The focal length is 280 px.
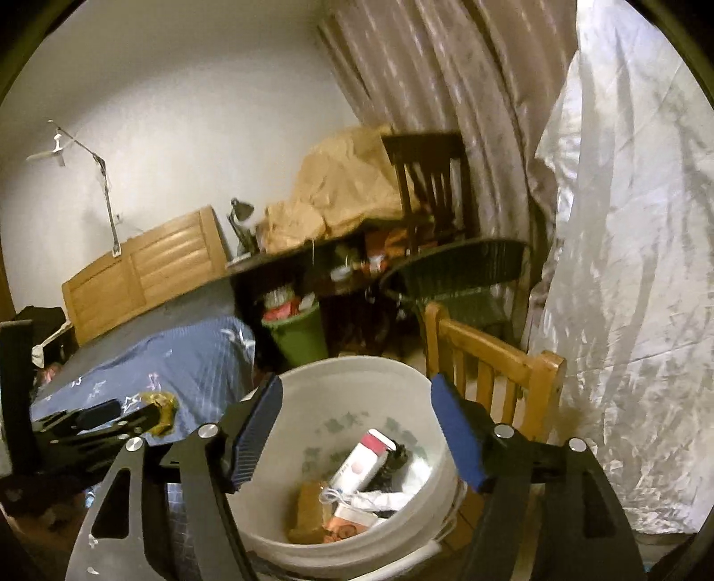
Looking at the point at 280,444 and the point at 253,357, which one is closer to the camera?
the point at 280,444

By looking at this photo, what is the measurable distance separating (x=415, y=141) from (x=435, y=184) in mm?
202

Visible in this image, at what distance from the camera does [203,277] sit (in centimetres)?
171.6

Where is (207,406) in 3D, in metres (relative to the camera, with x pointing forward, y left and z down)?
(0.363, 0.234, 0.158)

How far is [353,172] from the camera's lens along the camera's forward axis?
135.6 cm

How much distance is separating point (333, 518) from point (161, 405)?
0.979ft

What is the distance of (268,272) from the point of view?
139.1 cm

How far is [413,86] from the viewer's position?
1118mm

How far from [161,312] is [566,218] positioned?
1898 millimetres

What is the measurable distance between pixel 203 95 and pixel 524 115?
7.185 feet

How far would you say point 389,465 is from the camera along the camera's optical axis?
12.75 inches

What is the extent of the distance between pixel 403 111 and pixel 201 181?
4.811ft

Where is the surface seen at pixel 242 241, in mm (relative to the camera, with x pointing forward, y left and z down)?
(1804, 818, -454)

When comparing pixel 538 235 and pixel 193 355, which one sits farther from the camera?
pixel 538 235

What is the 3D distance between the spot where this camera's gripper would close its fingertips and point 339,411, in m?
0.265

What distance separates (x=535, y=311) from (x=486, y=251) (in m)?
0.485

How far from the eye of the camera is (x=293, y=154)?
6.071ft

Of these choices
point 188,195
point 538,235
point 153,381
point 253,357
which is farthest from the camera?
point 188,195

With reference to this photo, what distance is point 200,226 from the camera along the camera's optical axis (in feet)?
5.500

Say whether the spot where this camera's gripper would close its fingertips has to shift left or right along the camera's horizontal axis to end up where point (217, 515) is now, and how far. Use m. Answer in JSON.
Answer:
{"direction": "left", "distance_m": 0.034}

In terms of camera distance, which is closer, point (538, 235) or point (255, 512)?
point (255, 512)

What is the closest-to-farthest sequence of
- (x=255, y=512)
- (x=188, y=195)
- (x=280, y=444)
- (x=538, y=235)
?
(x=255, y=512)
(x=280, y=444)
(x=538, y=235)
(x=188, y=195)

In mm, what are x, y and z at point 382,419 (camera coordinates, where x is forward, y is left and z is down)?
(356, -35, 159)

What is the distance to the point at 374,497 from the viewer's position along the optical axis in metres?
0.277

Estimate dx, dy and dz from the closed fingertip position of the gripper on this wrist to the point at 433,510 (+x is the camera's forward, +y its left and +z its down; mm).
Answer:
(11, -50, 101)

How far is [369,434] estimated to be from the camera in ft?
1.212

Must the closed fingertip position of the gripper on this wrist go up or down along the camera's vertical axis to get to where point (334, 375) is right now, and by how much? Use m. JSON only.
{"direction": "down", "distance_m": 0.055}
